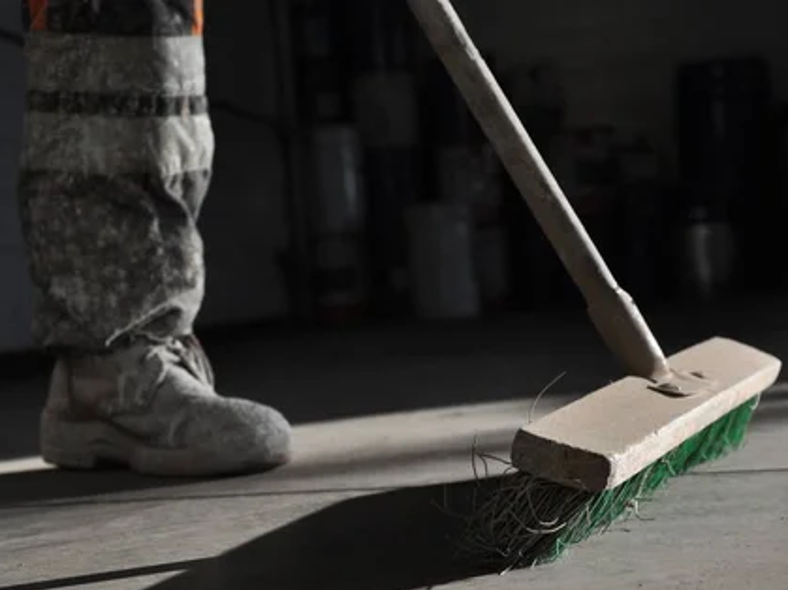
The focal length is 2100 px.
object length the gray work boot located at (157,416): 0.32 metres
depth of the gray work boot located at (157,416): 2.71 metres
